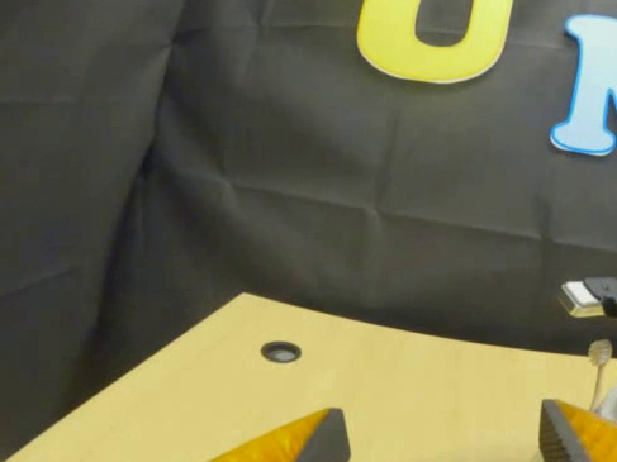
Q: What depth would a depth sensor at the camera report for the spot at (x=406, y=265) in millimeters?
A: Looks like 813 millimeters.
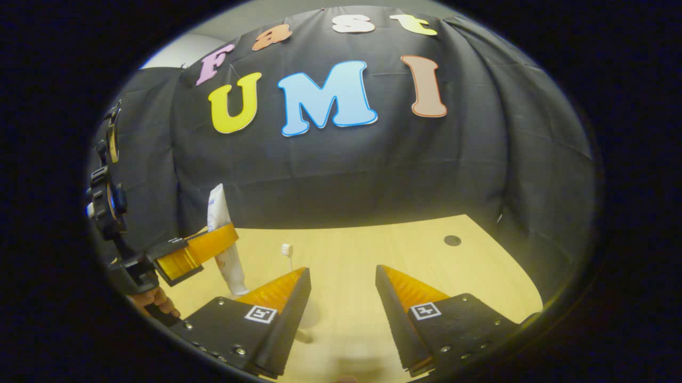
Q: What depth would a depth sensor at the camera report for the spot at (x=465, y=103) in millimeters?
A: Looks like 423 millimeters.
